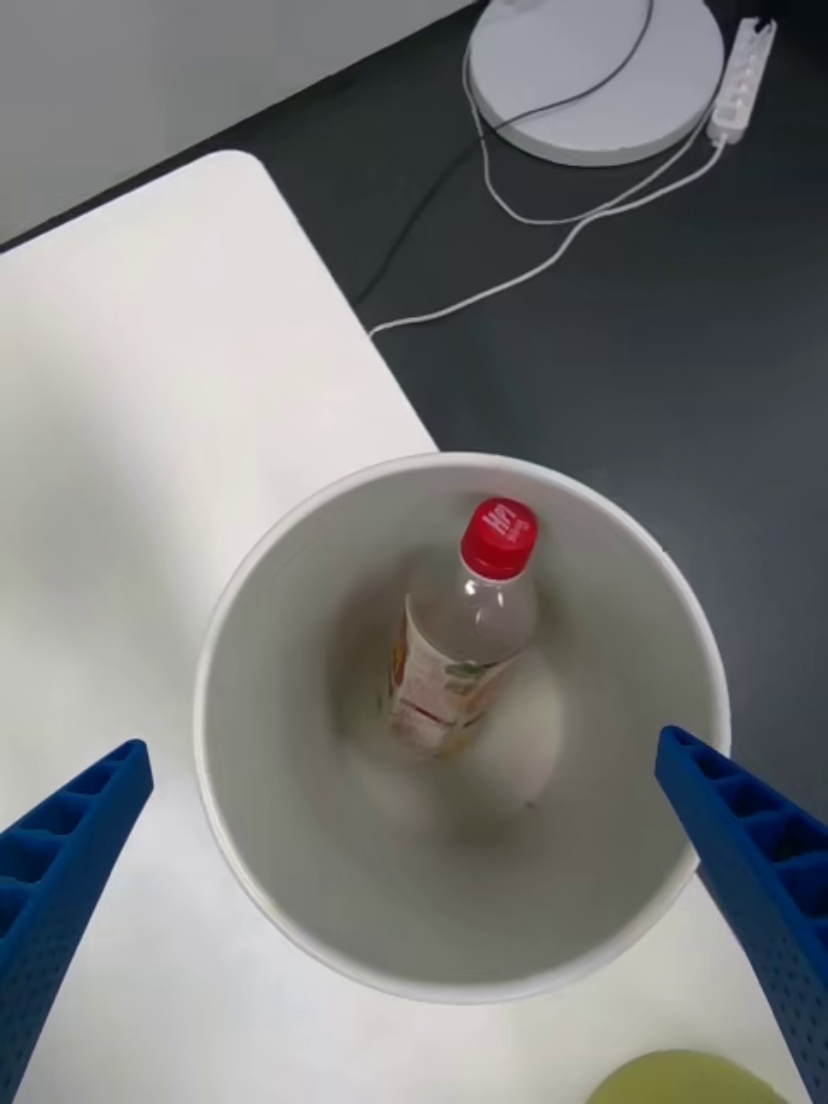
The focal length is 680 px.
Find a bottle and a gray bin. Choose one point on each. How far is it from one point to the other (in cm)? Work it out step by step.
Bottle: at (461, 649), depth: about 33.1 cm
Gray bin: at (311, 863), depth: about 29.4 cm
Difference across the image: about 11.2 cm
Depth difference = 33.1 - 29.4 = 3.7 cm
Distance = sqrt(difference across the image^2 + depth difference^2) = sqrt(11.2^2 + 3.7^2) = 11.8 cm
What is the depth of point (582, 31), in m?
1.522
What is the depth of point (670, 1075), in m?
0.401
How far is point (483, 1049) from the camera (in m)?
0.426
